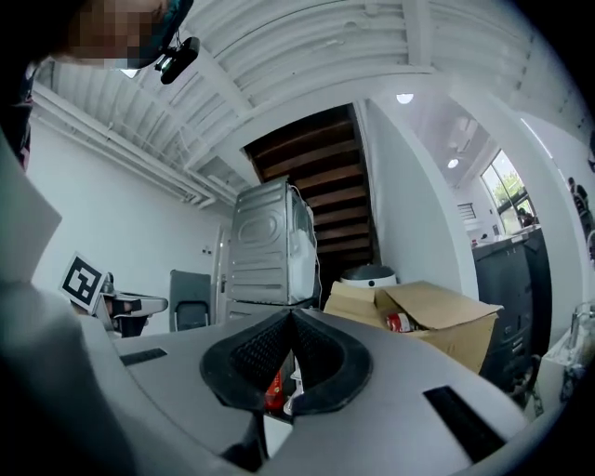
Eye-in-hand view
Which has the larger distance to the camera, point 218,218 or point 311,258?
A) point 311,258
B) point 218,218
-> B) point 218,218
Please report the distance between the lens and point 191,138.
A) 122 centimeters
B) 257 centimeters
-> A) 122 centimeters
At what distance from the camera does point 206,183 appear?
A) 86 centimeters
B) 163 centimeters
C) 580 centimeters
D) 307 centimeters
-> B) 163 centimeters
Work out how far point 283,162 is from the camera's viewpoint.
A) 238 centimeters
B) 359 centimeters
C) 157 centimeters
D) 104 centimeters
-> C) 157 centimeters
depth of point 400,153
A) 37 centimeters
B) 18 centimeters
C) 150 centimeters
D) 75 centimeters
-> D) 75 centimeters
